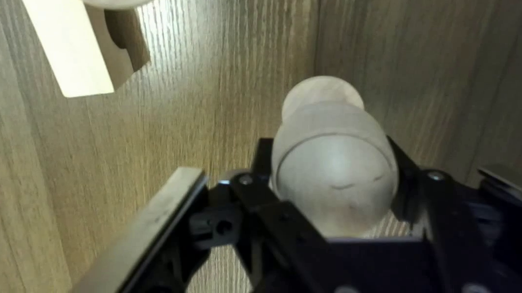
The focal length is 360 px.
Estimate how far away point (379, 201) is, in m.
0.129
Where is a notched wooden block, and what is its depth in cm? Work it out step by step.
Pixel: (90, 64)
Endpoints: (42, 45), (104, 18)
Apparent size = sqrt((104 - 42)**2 + (45 - 18)**2) = 68 px
Real size ~ 3.3 cm
Depth = focal length * real size / apparent size = 360 * 3.3 / 68 = 17.5 cm
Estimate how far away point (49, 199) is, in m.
0.268
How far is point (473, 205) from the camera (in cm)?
11.3
